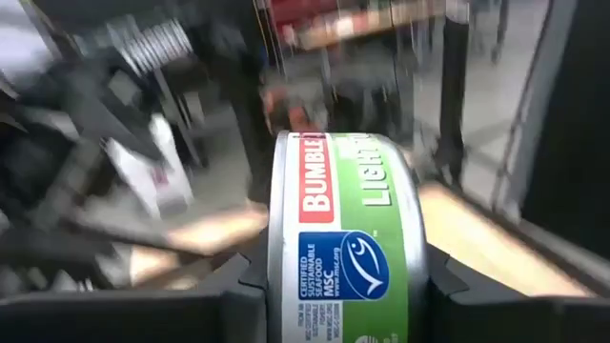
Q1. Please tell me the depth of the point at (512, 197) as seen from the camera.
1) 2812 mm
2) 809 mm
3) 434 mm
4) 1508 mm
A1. 4

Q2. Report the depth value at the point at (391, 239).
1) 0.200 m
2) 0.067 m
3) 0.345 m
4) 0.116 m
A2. 2

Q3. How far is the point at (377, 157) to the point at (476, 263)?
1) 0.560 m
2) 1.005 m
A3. 1

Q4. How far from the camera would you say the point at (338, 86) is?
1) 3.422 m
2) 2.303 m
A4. 2

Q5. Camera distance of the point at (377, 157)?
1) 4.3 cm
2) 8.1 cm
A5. 2

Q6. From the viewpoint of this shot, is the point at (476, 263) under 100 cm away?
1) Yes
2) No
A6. 1

